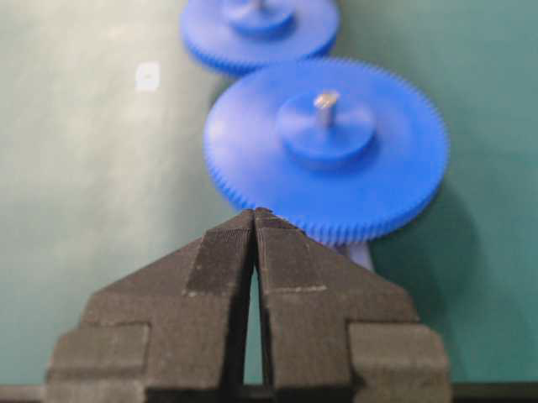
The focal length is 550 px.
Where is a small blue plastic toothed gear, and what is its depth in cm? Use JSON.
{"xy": [238, 37], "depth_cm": 41.4}
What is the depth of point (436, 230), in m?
0.36
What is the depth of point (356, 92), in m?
0.37
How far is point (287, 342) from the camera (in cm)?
7.9
